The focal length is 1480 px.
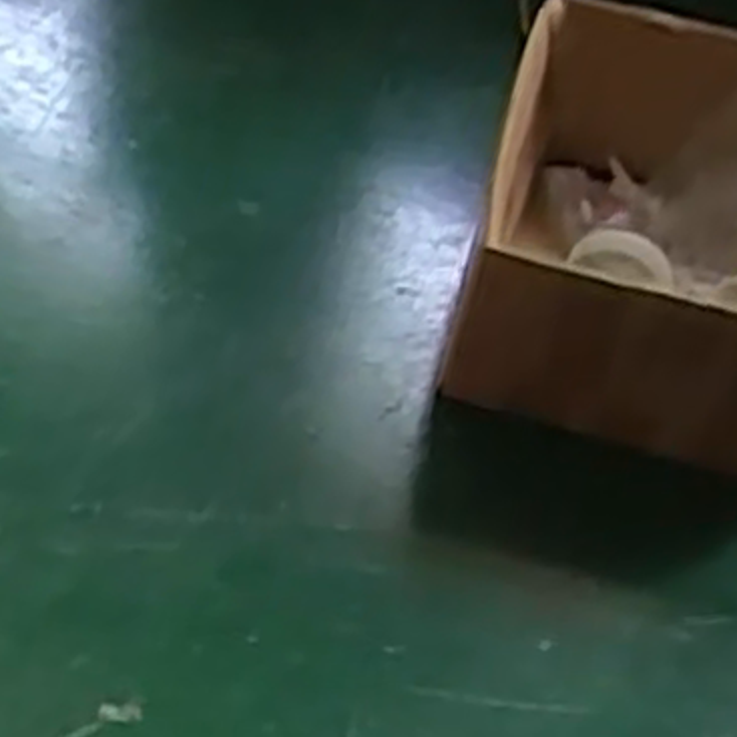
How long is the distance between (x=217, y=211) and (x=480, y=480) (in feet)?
1.123

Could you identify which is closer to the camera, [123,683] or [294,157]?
[123,683]

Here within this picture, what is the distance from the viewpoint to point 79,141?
1372 mm

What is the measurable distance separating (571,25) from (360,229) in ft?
0.870

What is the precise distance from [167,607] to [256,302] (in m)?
0.320

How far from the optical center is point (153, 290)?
128.9 centimetres

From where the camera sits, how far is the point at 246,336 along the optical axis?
4.117 ft

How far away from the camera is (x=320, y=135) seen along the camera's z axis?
1.415 m

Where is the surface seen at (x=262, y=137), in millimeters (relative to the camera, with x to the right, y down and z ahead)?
(-99, -213, 1400)

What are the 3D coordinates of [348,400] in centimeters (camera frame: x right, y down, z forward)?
(-1.6, 2.6, 121.6)

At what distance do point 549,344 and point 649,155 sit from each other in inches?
9.62

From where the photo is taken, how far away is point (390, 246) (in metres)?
1.336

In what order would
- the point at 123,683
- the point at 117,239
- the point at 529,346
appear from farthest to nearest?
1. the point at 117,239
2. the point at 529,346
3. the point at 123,683

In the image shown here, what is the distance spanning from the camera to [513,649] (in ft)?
3.509

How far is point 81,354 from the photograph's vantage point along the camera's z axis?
48.95 inches

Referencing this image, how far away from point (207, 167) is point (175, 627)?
0.481 m

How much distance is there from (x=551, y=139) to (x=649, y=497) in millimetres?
309

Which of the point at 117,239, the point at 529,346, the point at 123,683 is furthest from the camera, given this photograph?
the point at 117,239

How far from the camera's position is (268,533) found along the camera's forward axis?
1127 mm

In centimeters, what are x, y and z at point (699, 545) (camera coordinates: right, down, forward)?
(26.5, 14.3, 121.4)

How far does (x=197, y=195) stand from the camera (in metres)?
1.354

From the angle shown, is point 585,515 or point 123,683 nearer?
point 123,683
